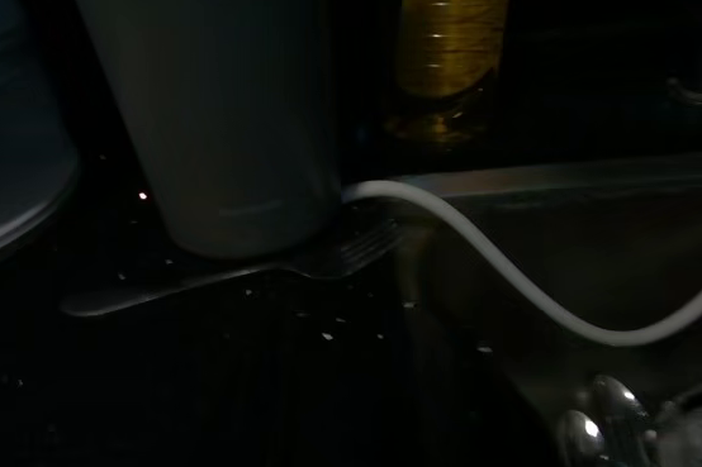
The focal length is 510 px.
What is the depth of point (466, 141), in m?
0.381
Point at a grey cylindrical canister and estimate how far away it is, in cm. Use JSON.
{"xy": [219, 75], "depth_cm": 21.7}
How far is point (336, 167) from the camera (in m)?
0.283
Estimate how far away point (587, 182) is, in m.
0.354
